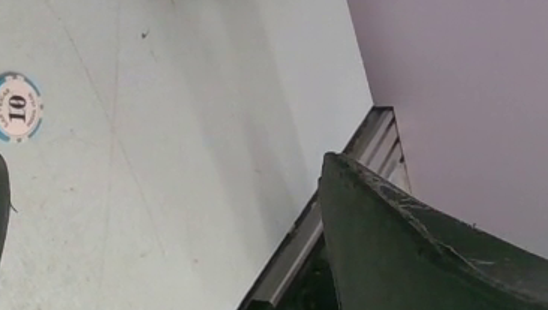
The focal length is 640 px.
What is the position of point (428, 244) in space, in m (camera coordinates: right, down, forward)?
(0.021, 0.012, 0.096)

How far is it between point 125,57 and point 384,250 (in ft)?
1.20

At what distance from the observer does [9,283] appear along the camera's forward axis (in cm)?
36.1

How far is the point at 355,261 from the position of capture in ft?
0.41

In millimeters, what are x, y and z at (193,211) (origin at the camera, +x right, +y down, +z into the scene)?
(-65, 45, 516)

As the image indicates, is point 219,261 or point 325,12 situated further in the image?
point 325,12

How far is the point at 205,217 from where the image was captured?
53.0 cm

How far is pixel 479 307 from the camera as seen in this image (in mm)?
79

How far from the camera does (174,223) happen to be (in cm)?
49.5

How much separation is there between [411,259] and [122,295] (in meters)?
0.38

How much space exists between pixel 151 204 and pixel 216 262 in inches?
3.86

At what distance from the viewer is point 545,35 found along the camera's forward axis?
0.76 metres

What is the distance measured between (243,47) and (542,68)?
384 mm

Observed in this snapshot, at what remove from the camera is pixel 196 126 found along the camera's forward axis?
519mm

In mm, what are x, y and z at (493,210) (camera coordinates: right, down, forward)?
(282, 69, 912)

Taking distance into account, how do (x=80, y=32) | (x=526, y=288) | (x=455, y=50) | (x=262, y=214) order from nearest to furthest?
1. (x=526, y=288)
2. (x=80, y=32)
3. (x=262, y=214)
4. (x=455, y=50)

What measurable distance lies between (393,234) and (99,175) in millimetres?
345

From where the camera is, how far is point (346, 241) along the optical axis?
0.430 ft

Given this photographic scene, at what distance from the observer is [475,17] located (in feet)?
2.56

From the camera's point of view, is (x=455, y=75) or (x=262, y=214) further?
(x=455, y=75)

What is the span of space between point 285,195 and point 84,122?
10.93 inches

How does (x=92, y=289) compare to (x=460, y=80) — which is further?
(x=460, y=80)

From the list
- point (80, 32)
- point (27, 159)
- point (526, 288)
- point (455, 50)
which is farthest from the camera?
point (455, 50)
